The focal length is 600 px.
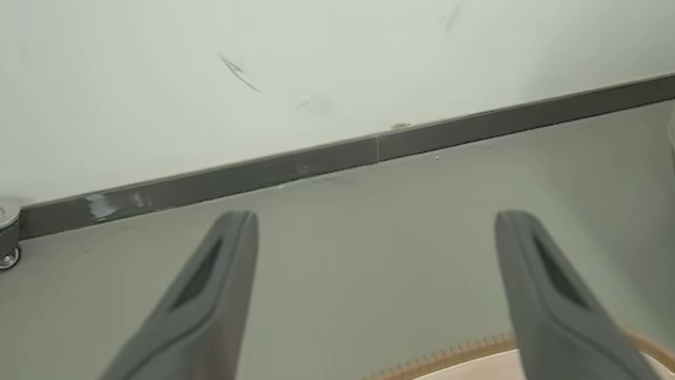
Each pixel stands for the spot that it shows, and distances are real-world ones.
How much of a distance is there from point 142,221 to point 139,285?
0.371 feet

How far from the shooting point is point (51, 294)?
0.72 metres

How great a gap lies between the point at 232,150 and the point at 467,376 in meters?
0.47

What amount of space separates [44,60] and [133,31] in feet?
0.33

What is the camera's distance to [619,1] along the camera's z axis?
77.0cm

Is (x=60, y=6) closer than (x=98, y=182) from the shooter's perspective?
Yes

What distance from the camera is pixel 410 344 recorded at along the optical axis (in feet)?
2.03

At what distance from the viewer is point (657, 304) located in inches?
24.64

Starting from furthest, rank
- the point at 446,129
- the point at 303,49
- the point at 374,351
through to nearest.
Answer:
the point at 446,129 → the point at 303,49 → the point at 374,351

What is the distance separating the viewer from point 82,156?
0.75 m

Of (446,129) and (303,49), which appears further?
(446,129)

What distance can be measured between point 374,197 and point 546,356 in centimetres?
71.6

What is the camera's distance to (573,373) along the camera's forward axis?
71 mm

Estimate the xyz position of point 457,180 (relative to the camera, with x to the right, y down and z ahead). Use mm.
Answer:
(165, -14, 804)

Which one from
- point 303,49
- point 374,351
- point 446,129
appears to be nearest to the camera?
point 374,351

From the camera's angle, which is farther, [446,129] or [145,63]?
[446,129]

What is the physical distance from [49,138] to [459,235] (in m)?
0.50

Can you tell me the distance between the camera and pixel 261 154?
0.81m

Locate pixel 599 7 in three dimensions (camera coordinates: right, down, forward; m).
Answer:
(0.351, -0.245, 0.769)

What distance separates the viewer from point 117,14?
25.78 inches

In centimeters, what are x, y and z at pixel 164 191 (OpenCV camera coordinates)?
(-22.5, 0.1, 80.1)

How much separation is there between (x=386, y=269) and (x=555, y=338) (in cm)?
63.1

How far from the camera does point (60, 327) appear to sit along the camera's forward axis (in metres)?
0.68
